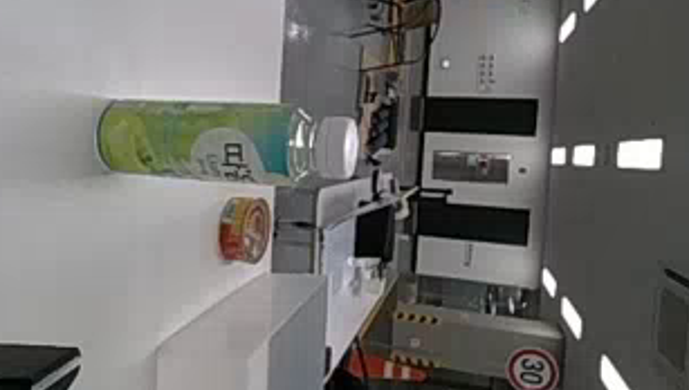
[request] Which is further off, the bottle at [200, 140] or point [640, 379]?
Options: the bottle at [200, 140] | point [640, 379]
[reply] point [640, 379]
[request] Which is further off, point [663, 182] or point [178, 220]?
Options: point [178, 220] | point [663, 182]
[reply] point [663, 182]
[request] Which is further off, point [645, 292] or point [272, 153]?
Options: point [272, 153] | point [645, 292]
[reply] point [645, 292]
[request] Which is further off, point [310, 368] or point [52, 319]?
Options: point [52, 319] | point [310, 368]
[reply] point [310, 368]
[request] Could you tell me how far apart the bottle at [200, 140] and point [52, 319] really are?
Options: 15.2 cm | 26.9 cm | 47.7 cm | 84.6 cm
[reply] 15.2 cm
